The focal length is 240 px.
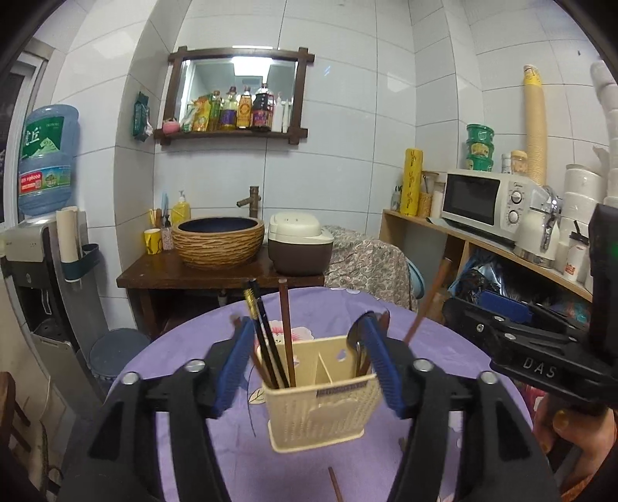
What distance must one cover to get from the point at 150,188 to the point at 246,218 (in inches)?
21.42

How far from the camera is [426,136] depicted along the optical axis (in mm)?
1130

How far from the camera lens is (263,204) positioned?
3.836 ft

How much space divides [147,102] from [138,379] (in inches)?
44.77

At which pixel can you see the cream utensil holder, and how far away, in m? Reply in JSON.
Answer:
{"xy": [320, 401], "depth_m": 0.203}

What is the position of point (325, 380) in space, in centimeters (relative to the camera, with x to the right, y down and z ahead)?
(1.7, 13.8, 24.3)

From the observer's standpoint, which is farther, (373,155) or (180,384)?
(373,155)

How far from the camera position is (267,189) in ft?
3.77

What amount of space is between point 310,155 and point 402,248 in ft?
2.63

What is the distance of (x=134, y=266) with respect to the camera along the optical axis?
0.78 metres

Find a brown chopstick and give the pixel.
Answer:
[286, 332]

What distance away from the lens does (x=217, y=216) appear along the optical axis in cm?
112.1

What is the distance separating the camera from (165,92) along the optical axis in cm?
81.7

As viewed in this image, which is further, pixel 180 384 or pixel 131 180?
pixel 131 180

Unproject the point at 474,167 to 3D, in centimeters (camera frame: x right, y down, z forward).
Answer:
(73.7, -41.2, 81.3)

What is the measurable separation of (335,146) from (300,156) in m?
0.20

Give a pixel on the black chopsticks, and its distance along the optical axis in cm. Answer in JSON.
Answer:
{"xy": [272, 347], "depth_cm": 23.7}

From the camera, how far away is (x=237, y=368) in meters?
0.08

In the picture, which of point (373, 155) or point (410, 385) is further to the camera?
point (373, 155)

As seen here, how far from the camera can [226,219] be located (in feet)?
3.37
